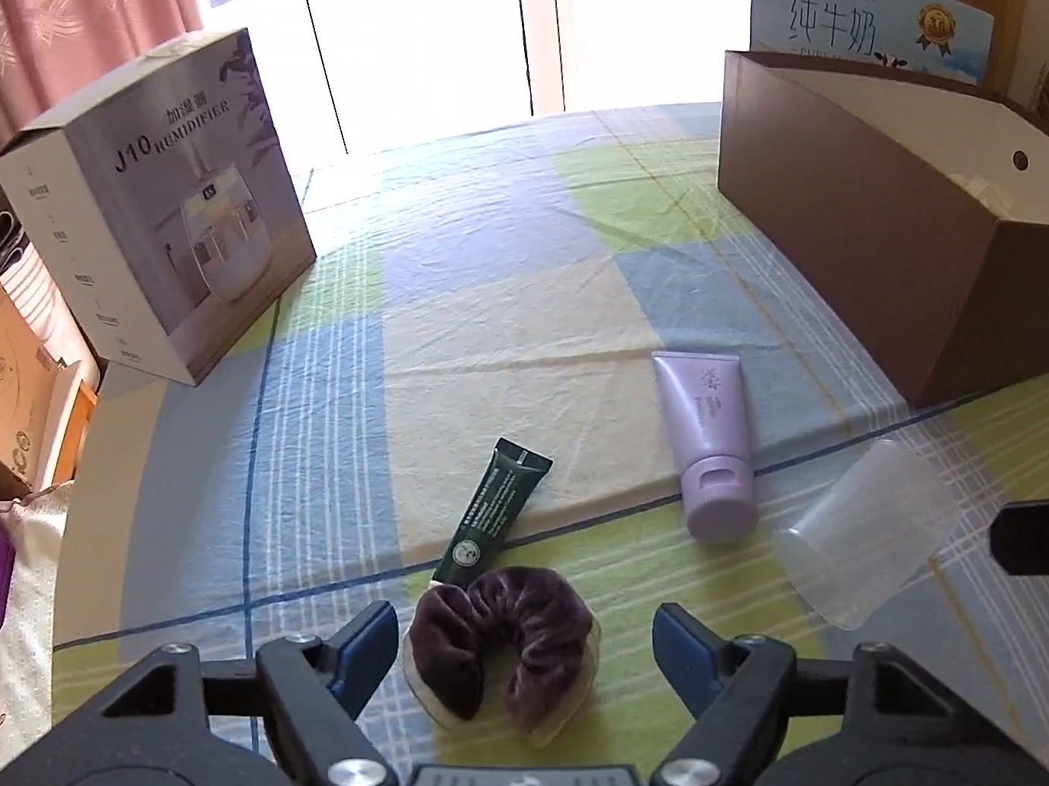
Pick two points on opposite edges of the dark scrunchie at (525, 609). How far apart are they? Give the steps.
Real span ≈ 5.5 cm
Opposite edges: (414, 619), (582, 665)
Span in pixels = √((582 − 414)² + (665 − 619)²) = 174 px
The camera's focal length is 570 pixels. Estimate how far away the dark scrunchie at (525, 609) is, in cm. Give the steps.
Distance from the camera = focal length × real span / span in pixels = 570 × 5.5 / 174 = 18.0 cm
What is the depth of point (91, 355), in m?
1.168
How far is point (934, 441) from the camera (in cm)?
23.9
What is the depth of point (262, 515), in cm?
24.5
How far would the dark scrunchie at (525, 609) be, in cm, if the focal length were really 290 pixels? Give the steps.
Distance from the camera = focal length × real span / span in pixels = 290 × 5.5 / 174 = 9.2 cm
